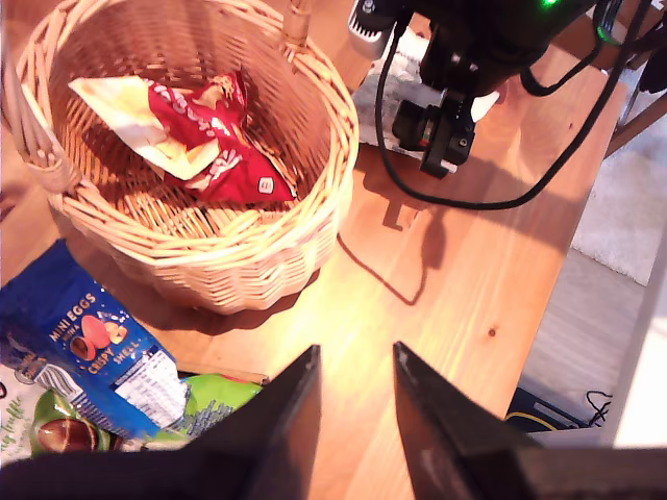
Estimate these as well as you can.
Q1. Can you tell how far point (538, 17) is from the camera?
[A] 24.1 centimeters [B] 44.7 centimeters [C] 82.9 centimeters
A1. A

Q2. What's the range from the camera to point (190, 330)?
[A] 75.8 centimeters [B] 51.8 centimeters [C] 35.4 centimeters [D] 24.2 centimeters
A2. C

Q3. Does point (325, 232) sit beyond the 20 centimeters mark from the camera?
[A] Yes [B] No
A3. A

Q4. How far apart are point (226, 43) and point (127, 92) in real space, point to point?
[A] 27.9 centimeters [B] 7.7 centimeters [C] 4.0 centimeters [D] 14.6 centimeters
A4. B

